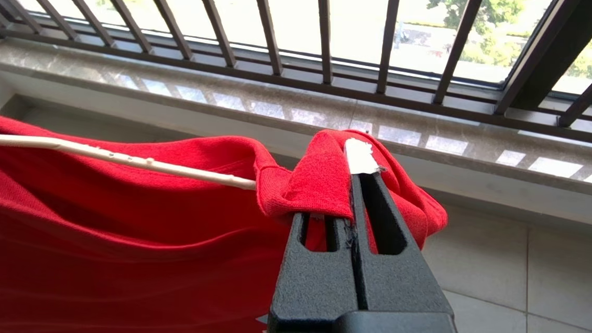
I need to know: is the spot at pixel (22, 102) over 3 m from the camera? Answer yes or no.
no

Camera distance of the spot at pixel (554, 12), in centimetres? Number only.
51.5

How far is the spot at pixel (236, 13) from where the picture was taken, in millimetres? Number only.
787

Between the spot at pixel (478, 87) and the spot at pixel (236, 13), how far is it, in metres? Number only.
0.584

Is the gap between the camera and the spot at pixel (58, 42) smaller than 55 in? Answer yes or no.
yes

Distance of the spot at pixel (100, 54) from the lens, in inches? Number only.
41.5

